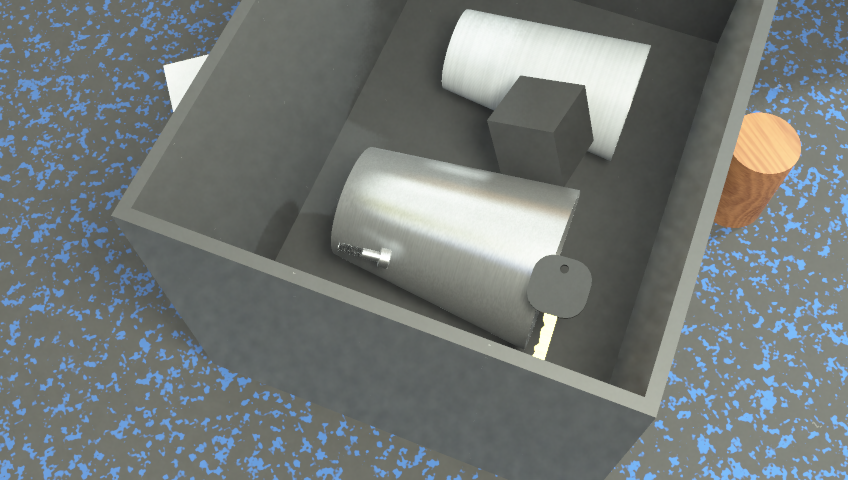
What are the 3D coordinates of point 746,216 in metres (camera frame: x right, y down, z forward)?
(0.175, -0.013, 0.501)

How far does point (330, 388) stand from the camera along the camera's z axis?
0.43 meters

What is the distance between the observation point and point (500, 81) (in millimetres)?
497

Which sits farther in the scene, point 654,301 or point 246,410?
point 246,410

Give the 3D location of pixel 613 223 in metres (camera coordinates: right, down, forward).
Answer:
(0.105, -0.009, 0.512)

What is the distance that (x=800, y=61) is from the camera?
1.843ft

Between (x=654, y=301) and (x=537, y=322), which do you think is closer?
(x=654, y=301)

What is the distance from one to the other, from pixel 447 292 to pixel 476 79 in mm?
131

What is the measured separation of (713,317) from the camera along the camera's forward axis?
1.609 feet

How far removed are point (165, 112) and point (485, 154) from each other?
0.19 metres

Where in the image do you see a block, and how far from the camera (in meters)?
[541,130], 0.434 meters

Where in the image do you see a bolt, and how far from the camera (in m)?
[368,254], 0.433 m

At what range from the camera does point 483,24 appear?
501 millimetres

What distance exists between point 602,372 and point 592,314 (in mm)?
32

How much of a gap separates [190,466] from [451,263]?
0.549 ft

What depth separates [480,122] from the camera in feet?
1.78

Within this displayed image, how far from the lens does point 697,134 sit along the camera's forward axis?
18.48 inches

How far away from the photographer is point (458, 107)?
1.792ft

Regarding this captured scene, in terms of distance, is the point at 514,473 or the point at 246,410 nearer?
the point at 514,473
